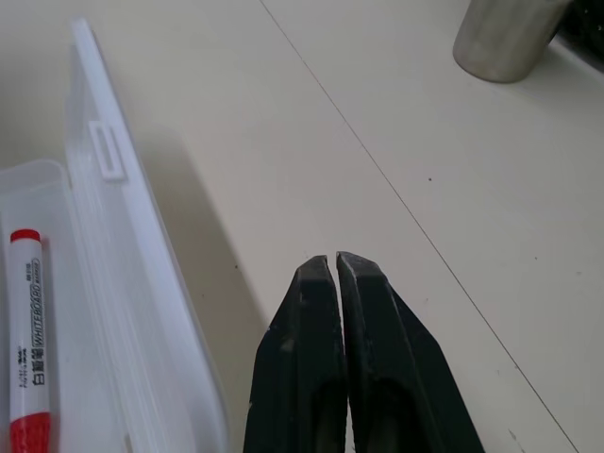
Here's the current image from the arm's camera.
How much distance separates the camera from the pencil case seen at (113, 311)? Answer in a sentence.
The depth is 19 centimeters.
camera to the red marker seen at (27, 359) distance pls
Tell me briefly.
Maybe 17 centimeters.
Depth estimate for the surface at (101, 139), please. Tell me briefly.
13 centimeters.
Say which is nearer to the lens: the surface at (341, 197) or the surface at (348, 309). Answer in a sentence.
The surface at (348, 309) sits closer.
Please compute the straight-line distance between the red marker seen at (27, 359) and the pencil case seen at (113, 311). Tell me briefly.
4 centimeters or so.
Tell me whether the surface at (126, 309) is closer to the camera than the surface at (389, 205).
Yes
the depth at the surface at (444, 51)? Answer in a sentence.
The surface at (444, 51) sits about 35 centimeters away.
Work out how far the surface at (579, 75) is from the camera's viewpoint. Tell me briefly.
34 centimeters, roughly.
